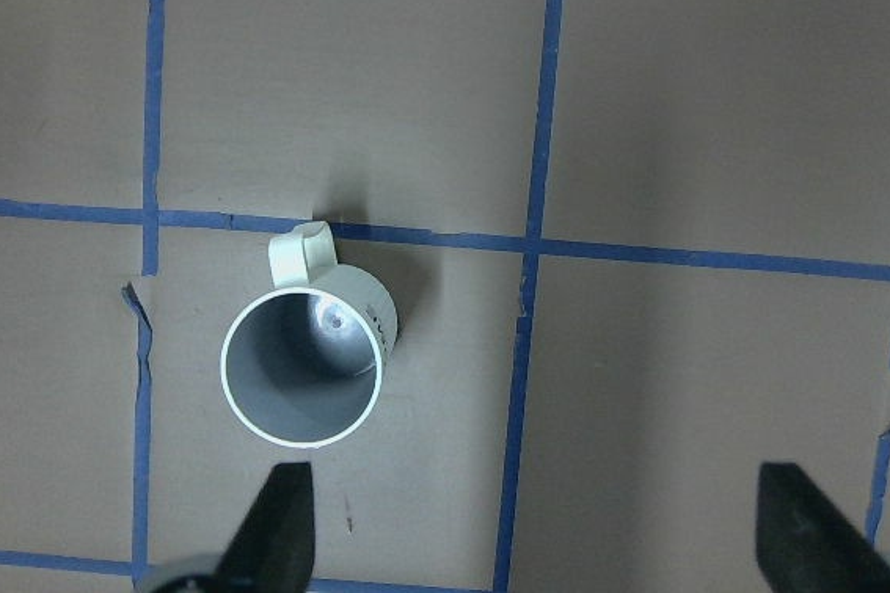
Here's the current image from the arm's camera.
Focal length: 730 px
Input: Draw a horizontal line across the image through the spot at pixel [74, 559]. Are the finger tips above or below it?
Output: In the image, the finger tips are above the spot at pixel [74, 559].
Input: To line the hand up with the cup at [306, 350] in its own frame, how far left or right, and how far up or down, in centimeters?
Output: You'd move 12.1cm left and 6.0cm down.
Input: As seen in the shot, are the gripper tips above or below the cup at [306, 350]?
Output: The gripper tips appear below the cup at [306, 350] in the shot.
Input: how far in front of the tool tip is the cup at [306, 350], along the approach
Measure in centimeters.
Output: 29.6cm ahead.
